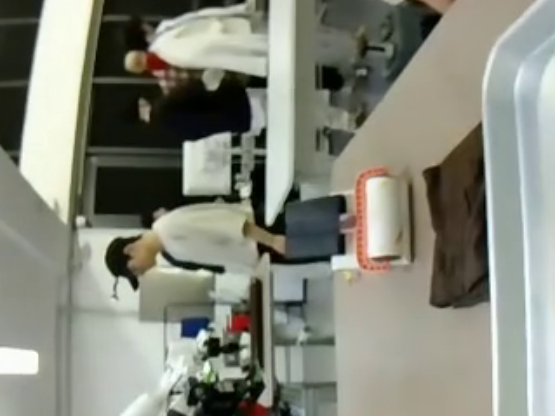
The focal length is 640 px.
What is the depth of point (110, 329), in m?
5.380
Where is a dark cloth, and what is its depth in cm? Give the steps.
Pixel: (454, 181)
Endpoints: (452, 150), (461, 306)
Apparent span = sqrt((461 - 452)^2 + (306 - 150)^2) = 156 px
Physical span ≈ 16.5 cm
Depth = focal length * physical span / apparent span = 640 * 16.5 / 156 = 67.7 cm
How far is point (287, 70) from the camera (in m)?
2.053
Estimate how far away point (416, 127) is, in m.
0.810
